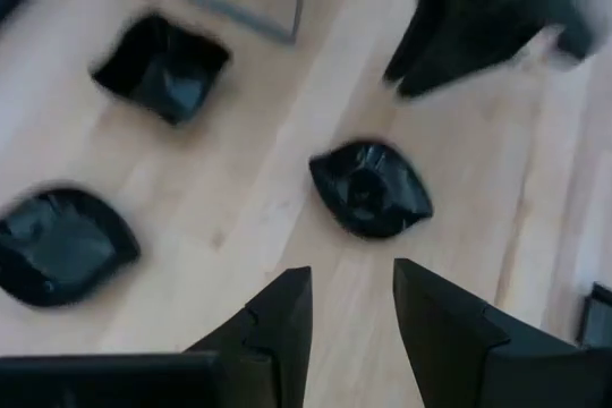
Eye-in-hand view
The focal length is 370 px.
**Give the depth of the leaf-like plate at pixel (370, 187) relative to the camera. [mm] Roughly is fine.**
About 302 mm from the camera.

**What would you say the width of the leaf-like plate at pixel (370, 187) is? [mm] Roughly is fine.**
Around 81 mm across.

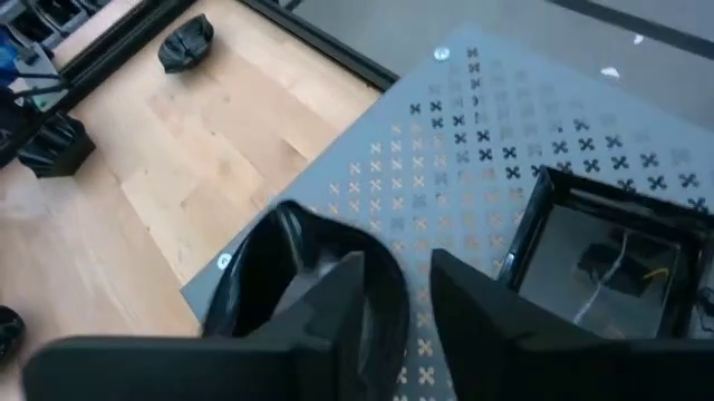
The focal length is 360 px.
**Give the depth of the round black mini plate at pixel (279, 277) relative to the camera. [mm] Roughly is fine.**
About 156 mm from the camera.

